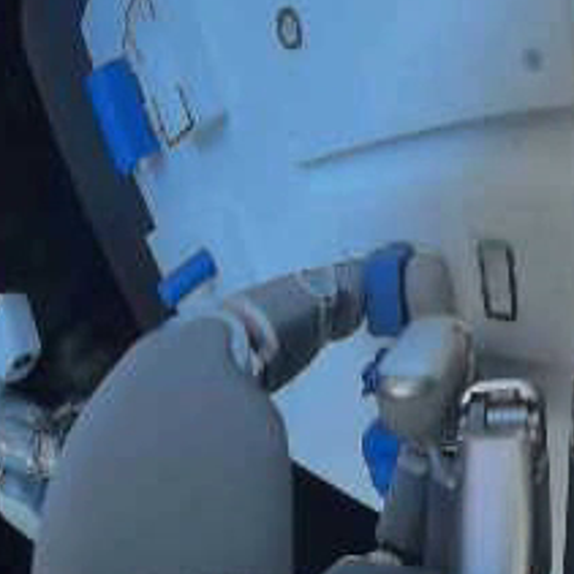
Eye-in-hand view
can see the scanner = No.
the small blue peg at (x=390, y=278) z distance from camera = 12.5 cm.
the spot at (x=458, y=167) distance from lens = 10.6 cm.
